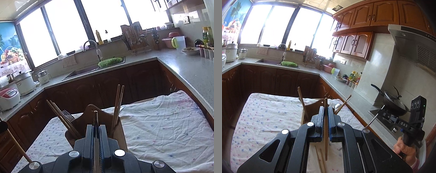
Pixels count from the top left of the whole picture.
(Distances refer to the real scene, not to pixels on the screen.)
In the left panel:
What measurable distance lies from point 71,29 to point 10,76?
1.26m

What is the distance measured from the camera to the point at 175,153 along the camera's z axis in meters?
0.30

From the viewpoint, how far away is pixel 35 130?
1.24m

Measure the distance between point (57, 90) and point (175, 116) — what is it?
1.42 metres

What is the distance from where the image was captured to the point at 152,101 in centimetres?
59.0

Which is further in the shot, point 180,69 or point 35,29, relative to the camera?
point 35,29

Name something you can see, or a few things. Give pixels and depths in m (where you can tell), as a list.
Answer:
- grey counter (207, 85)
- table (175, 140): 0.343 m
- wooden utensil holder (89, 119): 0.352 m
- fork (68, 114): 0.371 m

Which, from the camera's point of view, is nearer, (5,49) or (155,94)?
(155,94)

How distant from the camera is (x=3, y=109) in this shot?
1.09 meters

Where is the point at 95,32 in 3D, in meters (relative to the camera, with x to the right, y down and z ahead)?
(-0.172, -0.863, 1.923)

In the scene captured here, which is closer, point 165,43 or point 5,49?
point 165,43

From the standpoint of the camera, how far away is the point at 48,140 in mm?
531

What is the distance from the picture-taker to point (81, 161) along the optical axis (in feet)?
0.24

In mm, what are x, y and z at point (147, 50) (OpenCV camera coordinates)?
(525, -468, 1580)

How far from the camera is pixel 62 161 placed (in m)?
0.07

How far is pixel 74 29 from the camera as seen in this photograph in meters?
1.97

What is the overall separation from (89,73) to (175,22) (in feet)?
4.88

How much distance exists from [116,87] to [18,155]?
1.27m
